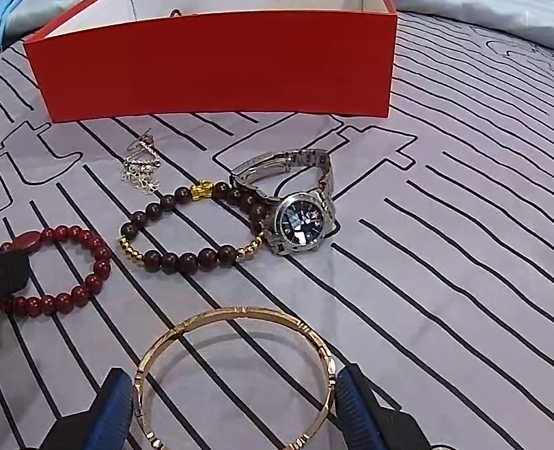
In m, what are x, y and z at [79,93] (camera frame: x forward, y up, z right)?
(0.248, 0.090, -0.127)

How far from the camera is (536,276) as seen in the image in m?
0.161

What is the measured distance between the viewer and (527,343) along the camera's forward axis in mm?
140

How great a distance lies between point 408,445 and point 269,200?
12.7 cm

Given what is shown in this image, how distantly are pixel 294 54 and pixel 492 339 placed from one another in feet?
0.567

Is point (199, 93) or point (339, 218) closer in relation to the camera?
point (339, 218)

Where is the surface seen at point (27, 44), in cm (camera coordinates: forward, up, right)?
(21.9, 12.2, -15.4)

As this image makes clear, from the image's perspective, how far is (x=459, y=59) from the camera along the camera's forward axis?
1.020 ft

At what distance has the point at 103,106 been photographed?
10.06 inches

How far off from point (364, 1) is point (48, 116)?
0.915ft

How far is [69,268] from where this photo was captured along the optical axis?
17.6 cm

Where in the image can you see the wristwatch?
(297,209)

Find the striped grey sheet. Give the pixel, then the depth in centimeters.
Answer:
(506, 331), 14.5 centimeters

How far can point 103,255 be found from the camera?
175mm

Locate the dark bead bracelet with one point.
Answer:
[192, 237]

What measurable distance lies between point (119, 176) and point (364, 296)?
142 millimetres

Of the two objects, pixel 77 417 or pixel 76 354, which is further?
pixel 76 354

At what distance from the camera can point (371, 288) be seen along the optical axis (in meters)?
0.163

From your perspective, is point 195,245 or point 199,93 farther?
point 199,93

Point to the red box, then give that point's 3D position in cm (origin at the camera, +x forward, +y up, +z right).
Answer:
[211,70], at (23.4, 9.1, -3.6)

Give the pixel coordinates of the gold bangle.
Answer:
[235,390]

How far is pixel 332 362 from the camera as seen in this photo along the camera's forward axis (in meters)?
0.140
